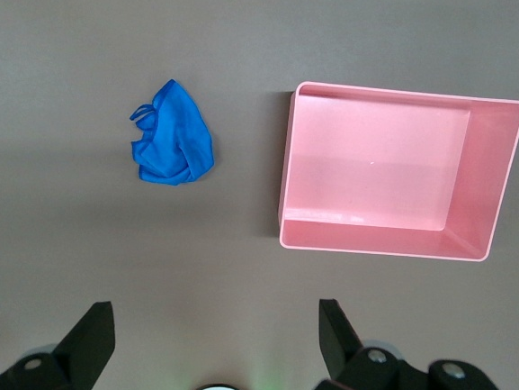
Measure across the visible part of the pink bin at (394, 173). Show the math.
Actual size ≈ 33.1 cm
Edge pixels: (284, 163), (505, 184)
Size in pixels = √((505 - 284)² + (184 - 163)²) = 222 px
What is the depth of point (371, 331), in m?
0.674
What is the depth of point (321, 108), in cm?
57.4
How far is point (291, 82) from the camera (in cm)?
56.7
